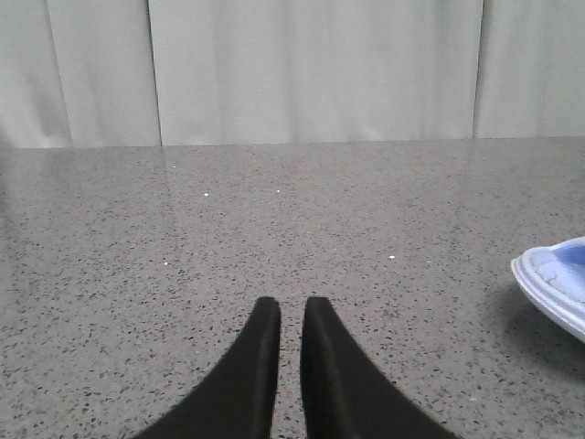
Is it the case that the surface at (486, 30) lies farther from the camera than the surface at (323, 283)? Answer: Yes.
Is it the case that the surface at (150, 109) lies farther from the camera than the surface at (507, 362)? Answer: Yes.
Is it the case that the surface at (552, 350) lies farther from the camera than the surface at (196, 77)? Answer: No.
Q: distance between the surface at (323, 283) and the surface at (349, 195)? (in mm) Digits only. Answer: 161
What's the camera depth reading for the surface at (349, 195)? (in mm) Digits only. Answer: 444
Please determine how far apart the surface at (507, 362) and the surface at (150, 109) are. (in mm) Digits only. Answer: 515
